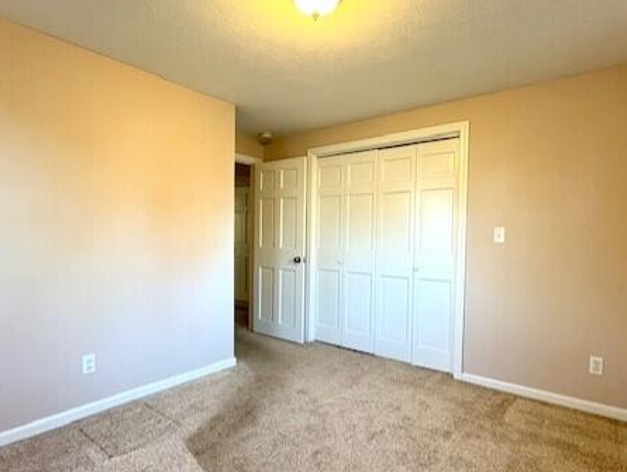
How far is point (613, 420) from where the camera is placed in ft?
8.07

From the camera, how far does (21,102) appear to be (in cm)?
227

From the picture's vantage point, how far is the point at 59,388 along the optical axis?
7.96ft

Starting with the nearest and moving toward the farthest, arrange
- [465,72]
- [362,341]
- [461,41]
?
[461,41] → [465,72] → [362,341]

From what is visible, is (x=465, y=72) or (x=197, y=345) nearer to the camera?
(x=465, y=72)

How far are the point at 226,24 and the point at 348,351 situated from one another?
2.98 metres

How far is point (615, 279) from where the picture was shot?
2.52 m

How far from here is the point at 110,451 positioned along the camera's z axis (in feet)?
6.95

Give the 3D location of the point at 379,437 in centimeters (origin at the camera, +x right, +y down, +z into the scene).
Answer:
(39, 117, 227)

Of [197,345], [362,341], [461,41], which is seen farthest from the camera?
[362,341]

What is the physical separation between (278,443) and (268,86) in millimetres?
2443

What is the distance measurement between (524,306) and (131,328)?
9.23 feet

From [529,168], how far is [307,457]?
2431 millimetres

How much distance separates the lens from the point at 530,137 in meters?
2.88

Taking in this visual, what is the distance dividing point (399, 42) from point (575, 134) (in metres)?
1.39

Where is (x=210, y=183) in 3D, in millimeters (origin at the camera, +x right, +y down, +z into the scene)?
(-831, -419, 3304)

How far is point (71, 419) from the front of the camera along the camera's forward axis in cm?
245

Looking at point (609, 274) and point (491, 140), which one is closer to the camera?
point (609, 274)

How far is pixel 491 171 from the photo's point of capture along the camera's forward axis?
3061mm

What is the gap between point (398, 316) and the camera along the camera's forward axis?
12.0 feet

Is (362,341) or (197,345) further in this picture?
(362,341)

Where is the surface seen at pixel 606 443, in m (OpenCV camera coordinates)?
(1.66, 1.17, 2.18)

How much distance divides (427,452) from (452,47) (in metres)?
2.29
